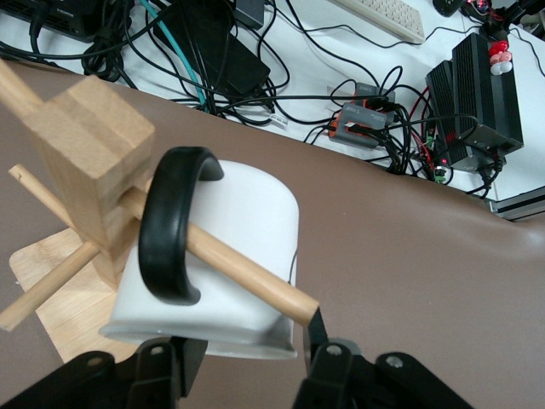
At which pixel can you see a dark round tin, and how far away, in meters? no dark round tin visible
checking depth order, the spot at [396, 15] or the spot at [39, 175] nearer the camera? the spot at [39, 175]
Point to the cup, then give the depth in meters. [247, 213], 0.136 metres
